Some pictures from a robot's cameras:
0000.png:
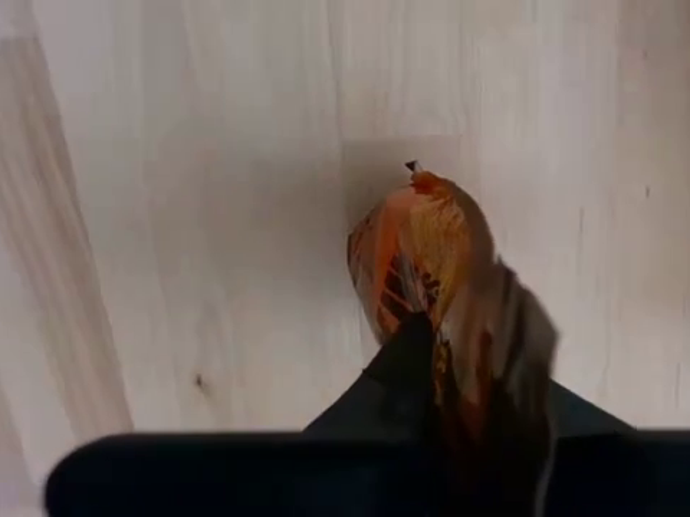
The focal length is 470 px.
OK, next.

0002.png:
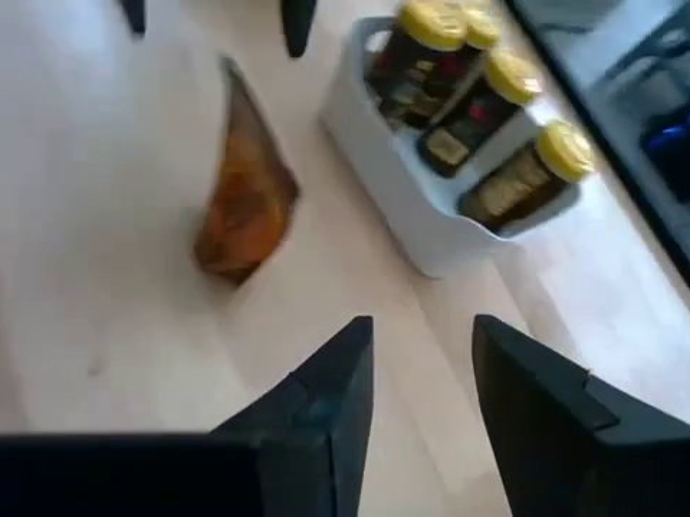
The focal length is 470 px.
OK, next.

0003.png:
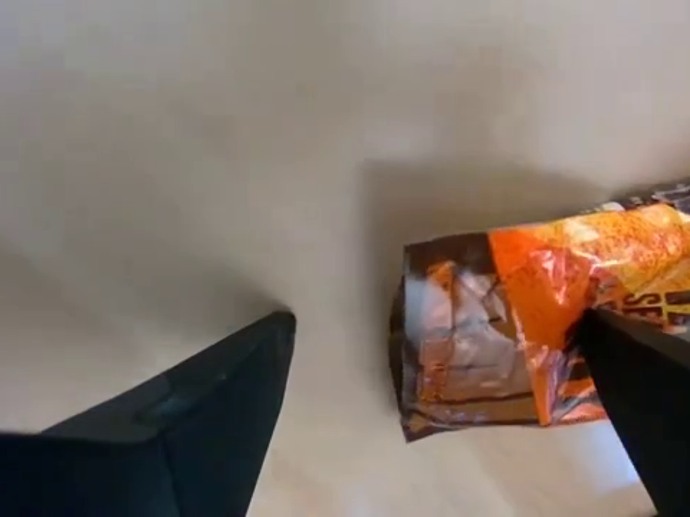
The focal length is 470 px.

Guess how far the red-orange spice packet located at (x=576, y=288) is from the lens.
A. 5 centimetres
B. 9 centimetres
B
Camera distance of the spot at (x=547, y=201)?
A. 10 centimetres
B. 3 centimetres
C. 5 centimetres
A
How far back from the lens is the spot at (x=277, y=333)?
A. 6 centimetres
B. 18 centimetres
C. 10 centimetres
C
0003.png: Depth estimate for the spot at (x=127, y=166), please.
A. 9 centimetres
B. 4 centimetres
A
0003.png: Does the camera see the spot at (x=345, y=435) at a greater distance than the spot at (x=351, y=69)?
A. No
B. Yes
B
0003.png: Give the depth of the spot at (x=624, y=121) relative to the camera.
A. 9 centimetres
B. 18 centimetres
A
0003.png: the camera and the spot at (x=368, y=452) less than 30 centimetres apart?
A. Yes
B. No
A
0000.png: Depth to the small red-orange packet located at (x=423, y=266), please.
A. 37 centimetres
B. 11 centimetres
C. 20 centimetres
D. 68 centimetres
B
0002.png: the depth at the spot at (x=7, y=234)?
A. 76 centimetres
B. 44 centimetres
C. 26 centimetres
C
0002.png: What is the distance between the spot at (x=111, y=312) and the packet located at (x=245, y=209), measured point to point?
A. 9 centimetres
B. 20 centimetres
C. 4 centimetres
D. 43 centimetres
A
